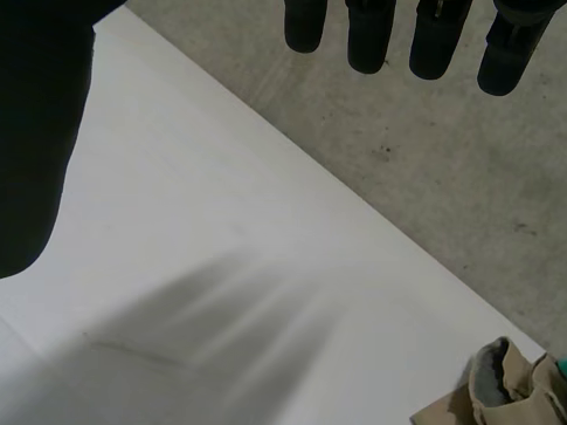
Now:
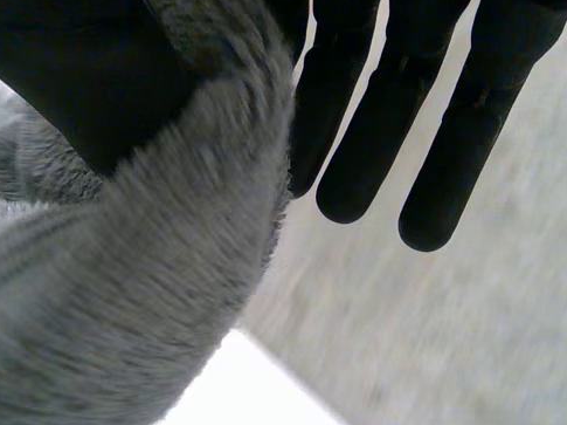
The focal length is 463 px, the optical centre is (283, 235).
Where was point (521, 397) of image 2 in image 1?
[538, 142]
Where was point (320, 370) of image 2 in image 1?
[323, 131]
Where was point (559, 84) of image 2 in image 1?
out of view
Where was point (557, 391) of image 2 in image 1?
out of view
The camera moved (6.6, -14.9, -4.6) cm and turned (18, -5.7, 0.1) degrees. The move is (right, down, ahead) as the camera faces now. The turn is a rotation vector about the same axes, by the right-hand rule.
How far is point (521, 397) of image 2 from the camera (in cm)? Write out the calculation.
Same point in image 1: (538, 142)
Lens distortion: small
Corrected for the turn = (538, 142) rotated by (-18, 5.7, -0.1) degrees = (598, 287)
Disparity in y = 287 - 397 = -110 px
Pixels from centre = 287 - 235 = 52 px
Depth = (focal length × move down - pixels from centre × move ahead) / disparity = (463 × (-14.9) - 52 × (-4.6)) / (-110) = (-6898.7 - (-239.2)) / (-110) = -6659.5 / (-110) = 60.5 cm
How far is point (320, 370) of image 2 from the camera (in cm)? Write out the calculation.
Same point in image 1: (323, 131)
Lens distortion: small
Corrected for the turn = (323, 131) rotated by (-18, 5.7, -0.1) degrees = (369, 278)
Disparity in y = 278 - 370 = -92 px
Pixels from centre = 278 - 235 = 43 px
Depth = (focal length × move down - pixels from centre × move ahead) / disparity = (463 × (-14.9) - 43 × (-4.6)) / (-92) = (-6898.7 - (-197.8)) / (-92) = -6700.9 / (-92) = 72.8 cm
